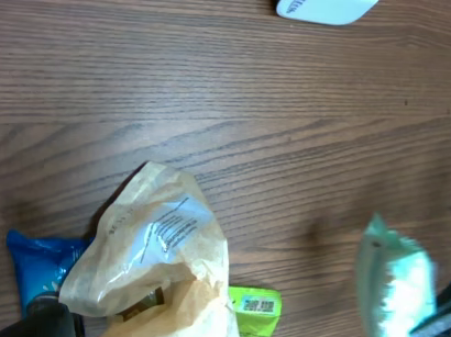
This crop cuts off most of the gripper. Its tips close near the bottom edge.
Are your fingers closer to the teal wipes packet at (393, 264) or the green packet at (256, 301)? Answer in JSON.
Answer: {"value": "teal wipes packet"}
